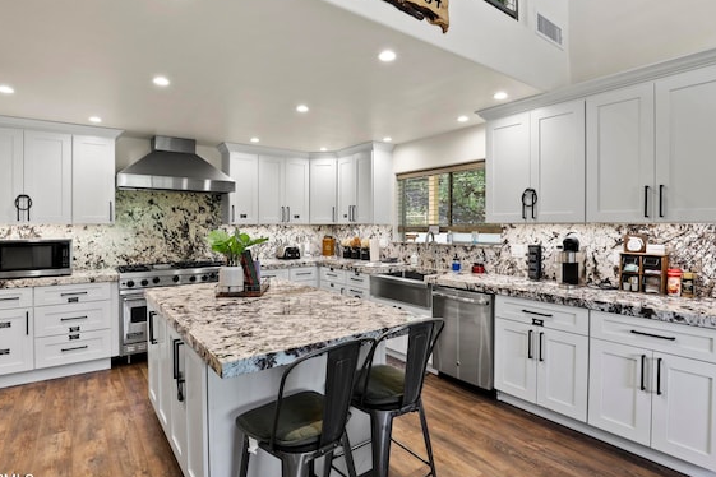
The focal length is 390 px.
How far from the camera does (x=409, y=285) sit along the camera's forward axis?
12.9ft

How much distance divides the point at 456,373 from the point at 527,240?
1400 millimetres

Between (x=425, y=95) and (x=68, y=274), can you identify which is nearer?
(x=425, y=95)

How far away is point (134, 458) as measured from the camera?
2427 mm

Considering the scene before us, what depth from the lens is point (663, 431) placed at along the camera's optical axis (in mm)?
2368

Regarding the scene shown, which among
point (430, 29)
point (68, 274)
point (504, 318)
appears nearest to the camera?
point (430, 29)

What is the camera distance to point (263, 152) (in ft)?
17.6

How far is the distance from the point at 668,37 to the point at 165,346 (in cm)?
409

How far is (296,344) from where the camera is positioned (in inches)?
62.1

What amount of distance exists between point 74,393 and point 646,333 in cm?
438

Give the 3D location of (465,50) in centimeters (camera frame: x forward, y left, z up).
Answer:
(250, -68, 120)

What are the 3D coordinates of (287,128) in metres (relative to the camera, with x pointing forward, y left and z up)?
(4.33, 0.78, 1.22)

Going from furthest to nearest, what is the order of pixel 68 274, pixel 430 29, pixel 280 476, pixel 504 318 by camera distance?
pixel 68 274 > pixel 504 318 > pixel 430 29 > pixel 280 476

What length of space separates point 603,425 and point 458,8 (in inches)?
112

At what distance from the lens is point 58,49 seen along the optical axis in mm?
2309

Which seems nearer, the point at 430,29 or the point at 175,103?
the point at 430,29

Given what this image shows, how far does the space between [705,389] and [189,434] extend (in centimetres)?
275

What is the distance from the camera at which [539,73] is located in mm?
3056

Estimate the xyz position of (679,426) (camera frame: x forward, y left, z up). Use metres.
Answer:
(2.31, -1.84, -1.08)

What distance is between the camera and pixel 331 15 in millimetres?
2006

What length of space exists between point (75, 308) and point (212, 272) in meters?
1.34

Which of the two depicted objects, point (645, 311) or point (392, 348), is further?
point (392, 348)

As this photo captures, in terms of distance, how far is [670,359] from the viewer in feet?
7.63
